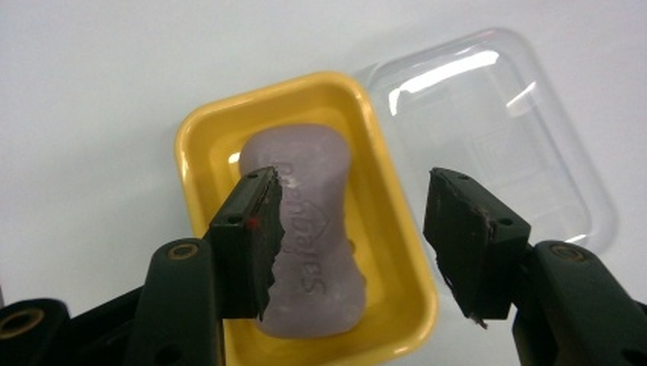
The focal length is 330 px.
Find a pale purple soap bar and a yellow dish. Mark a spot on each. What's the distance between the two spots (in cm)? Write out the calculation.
Pale purple soap bar: at (312, 229), depth ≈ 13.5 cm
Yellow dish: at (188, 145), depth ≈ 14.8 cm
Gap in the image plane ≈ 6.6 cm
Depth gap = 14.8 − 13.5 = 1.3 cm
Distance = √(gap in the image plane² + depth gap²) = √(6.6² + 1.3²) = 6.7 cm
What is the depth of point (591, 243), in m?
0.175
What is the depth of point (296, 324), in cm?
13.3
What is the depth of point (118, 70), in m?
0.193
